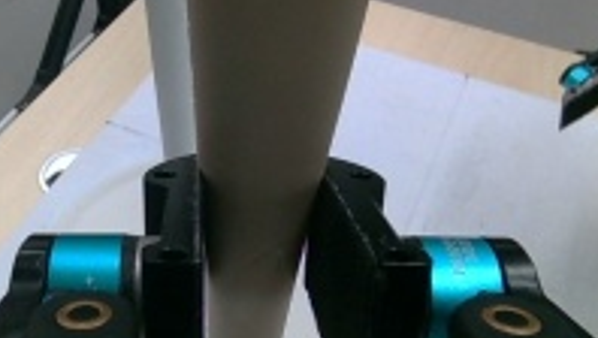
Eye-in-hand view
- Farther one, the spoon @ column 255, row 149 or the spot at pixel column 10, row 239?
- The spot at pixel column 10, row 239.
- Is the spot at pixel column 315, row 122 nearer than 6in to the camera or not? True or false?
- True.
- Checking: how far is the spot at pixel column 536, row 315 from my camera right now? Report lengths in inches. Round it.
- 3in.
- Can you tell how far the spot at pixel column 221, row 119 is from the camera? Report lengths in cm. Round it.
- 8cm.
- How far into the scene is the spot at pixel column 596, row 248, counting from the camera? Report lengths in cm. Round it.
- 50cm.
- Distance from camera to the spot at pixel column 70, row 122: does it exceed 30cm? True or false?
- True.
